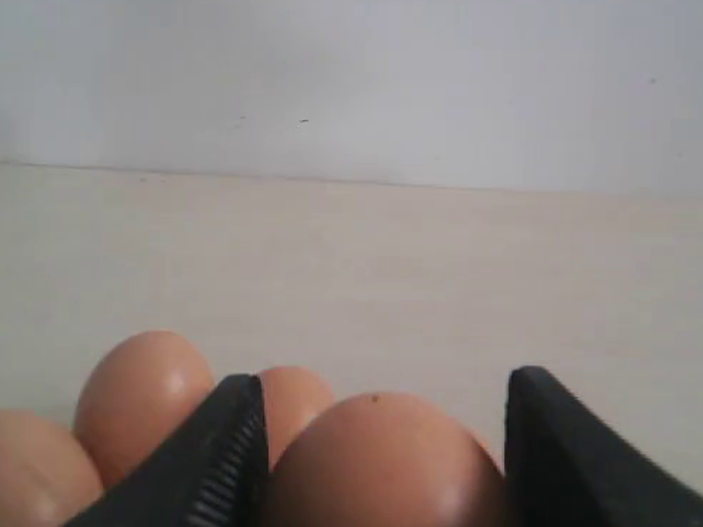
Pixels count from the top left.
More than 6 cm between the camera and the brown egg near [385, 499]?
Yep.

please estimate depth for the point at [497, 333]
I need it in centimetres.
33.9 cm.

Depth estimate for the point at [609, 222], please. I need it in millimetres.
429 mm.

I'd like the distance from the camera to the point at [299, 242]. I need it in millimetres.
404 mm.

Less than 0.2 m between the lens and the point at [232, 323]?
Nope.

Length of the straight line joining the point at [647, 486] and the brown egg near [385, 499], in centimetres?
3.1 cm.

